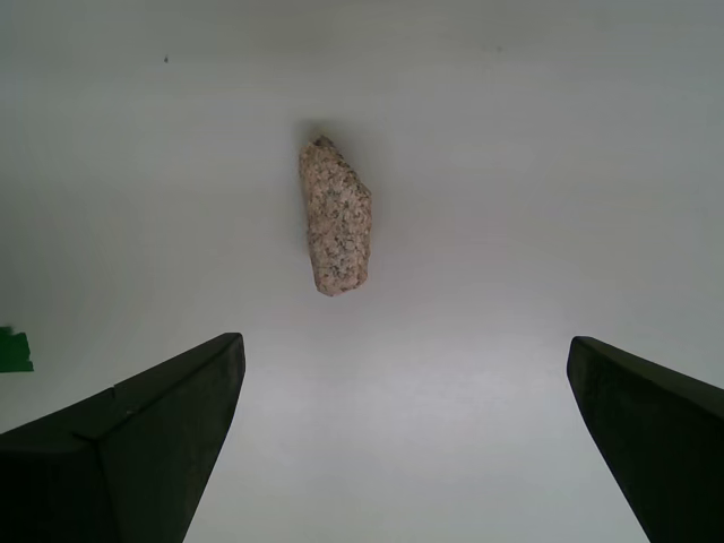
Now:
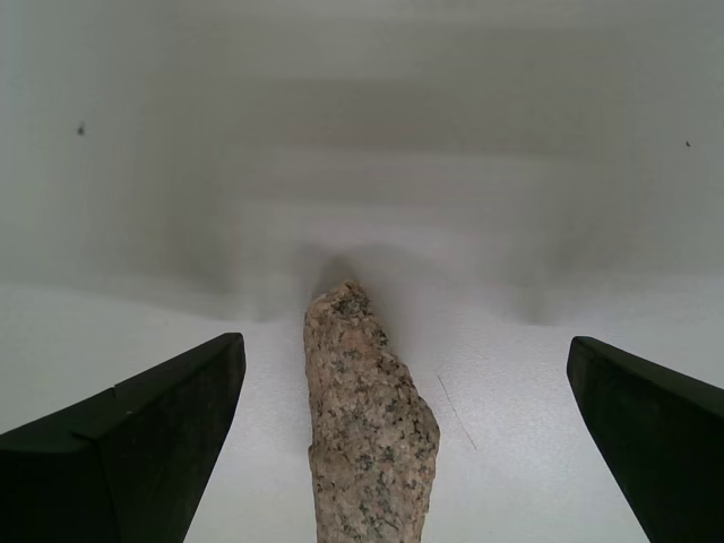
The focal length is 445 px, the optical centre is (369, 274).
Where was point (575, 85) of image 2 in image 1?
[434, 19]
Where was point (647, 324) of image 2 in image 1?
[492, 155]
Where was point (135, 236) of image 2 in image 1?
[200, 120]
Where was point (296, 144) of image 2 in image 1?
[288, 60]
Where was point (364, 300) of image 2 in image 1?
[330, 142]
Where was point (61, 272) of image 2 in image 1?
[158, 144]
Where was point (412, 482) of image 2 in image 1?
[358, 214]
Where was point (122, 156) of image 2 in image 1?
[192, 73]
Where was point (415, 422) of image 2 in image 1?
[358, 187]
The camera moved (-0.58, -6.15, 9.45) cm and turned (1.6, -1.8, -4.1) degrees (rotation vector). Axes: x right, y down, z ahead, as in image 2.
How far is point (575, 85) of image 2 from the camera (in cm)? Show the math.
In image 1: (434, 19)
Lens distortion: small
With the camera's turn undone = (434, 19) rotated by (-1.6, 1.8, 4.1) degrees = (465, 40)
Disparity in x = 465 - 575 = -110 px
Pixels from centre = 465 - 369 = 96 px
Depth = (focal length × move right - pixels from centre × move ahead) / disparity = (445 × (-0.58) - 96 × 9.45) / (-110) = (-258.1 - 907.2) / (-110) = -1165.3 / (-110) = 10.6 cm
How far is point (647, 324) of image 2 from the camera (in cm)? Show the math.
In image 1: (492, 155)
Lens distortion: small
With the camera's turn undone = (492, 155) rotated by (-1.6, 1.8, 4.1) degrees = (514, 177)
Disparity in y = 177 - 324 = -147 px
Pixels from centre = 177 - 274 = -97 px
Depth = (focal length × move down - pixels from centre × move ahead) / disparity = (445 × (-6.15) - (-97) × 9.45) / (-147) = (-2736.75 - (-916.65)) / (-147) = -1820.1 / (-147) = 12.4 cm
